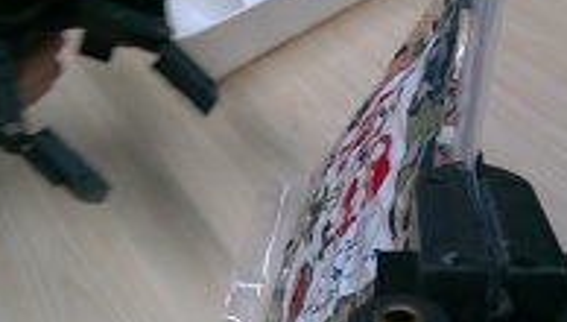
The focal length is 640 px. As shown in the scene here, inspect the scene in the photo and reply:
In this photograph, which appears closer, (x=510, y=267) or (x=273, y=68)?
(x=510, y=267)

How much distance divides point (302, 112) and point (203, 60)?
0.262ft

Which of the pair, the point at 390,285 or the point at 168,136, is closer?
the point at 390,285

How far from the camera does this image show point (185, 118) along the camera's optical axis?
46.8 cm

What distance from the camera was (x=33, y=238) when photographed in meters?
0.423

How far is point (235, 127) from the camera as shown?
0.451m

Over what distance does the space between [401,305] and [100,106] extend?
1.484 ft

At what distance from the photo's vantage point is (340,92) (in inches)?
17.77

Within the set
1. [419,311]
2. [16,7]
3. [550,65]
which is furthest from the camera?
[550,65]

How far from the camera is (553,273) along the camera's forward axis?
72 millimetres

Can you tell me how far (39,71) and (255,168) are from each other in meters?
0.133

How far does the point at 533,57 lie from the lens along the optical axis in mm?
438

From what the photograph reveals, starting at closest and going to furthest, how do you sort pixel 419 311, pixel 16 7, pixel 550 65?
1. pixel 419 311
2. pixel 16 7
3. pixel 550 65

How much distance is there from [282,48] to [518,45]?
0.180 meters

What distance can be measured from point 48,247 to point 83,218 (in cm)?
2.6

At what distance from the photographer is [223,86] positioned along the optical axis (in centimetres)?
48.3

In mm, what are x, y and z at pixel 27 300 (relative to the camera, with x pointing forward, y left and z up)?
(391, 142, -79)

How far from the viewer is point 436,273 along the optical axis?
0.074 meters

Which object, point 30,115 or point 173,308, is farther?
point 30,115

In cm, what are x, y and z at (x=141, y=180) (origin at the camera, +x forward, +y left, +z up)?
(43.6, 8.9, -1.2)

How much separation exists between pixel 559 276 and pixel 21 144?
0.286 metres

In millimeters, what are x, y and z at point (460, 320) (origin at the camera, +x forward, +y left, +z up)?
(74, -21, -19)

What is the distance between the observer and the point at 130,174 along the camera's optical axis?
442mm
